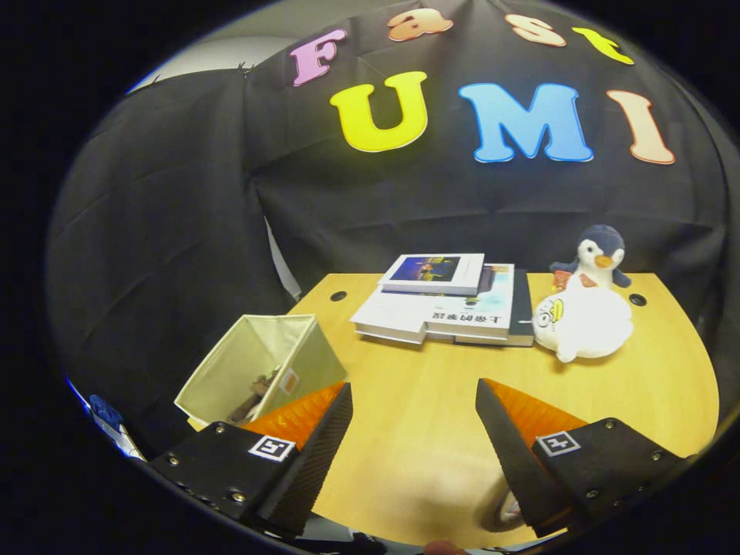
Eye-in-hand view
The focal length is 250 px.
I need the actual distance from the cream fabric storage box at (260, 365) to the plush penguin at (587, 308), not the on-screen one. Use cm.

65.0 centimeters

The cream fabric storage box at (260, 365) nearer to the lens than the plush penguin at (587, 308)? (Y/N)

N

Q: distance between the surface at (452, 345) and the surface at (341, 292) in cm?

43.0 centimeters

From where the camera is, is the surface at (411, 179) the more distant one compared to the surface at (531, 311)? (Y/N)

Y

